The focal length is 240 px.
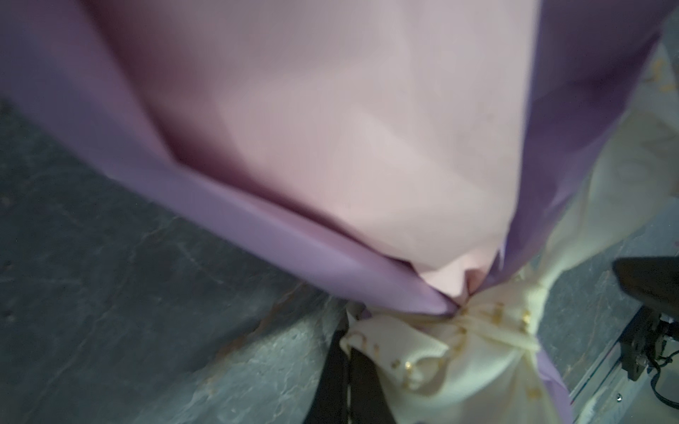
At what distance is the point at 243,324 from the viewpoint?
10.2 centimetres

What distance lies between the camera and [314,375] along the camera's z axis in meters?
0.119

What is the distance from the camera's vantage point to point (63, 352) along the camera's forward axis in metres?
0.080

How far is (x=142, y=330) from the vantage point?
0.088 m

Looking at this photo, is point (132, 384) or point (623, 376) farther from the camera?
point (623, 376)

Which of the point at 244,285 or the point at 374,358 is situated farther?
the point at 244,285

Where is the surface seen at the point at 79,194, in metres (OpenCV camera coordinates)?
(-0.085, -0.004, 0.076)

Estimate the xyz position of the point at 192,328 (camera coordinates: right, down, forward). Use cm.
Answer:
(-6.0, 4.4, 9.4)

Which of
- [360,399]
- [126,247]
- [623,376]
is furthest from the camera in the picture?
[623,376]

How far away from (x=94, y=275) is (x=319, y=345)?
9.1 centimetres

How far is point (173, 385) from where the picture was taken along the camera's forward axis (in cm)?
9.4

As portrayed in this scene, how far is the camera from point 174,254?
8.9 cm

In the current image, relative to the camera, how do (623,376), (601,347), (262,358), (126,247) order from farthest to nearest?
(623,376) → (601,347) → (262,358) → (126,247)

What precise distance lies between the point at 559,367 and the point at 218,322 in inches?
11.70

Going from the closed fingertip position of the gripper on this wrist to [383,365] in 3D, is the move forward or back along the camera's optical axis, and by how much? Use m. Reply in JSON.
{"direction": "back", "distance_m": 0.028}

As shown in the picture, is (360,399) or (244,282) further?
(244,282)

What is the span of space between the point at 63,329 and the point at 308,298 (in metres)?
0.083

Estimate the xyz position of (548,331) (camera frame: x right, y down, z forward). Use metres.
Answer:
(0.176, 0.099, 0.206)

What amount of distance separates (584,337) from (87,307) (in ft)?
1.211

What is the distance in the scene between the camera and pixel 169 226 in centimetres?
8.7

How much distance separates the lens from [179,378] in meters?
0.094

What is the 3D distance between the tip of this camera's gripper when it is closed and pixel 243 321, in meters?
0.043

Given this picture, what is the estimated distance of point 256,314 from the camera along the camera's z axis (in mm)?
104

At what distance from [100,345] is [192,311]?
29 millimetres

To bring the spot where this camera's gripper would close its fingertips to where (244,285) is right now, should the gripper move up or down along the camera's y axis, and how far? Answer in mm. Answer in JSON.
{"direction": "up", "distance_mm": 21}

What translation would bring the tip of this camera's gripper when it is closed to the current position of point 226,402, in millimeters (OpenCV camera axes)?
(-50, 27, 9)
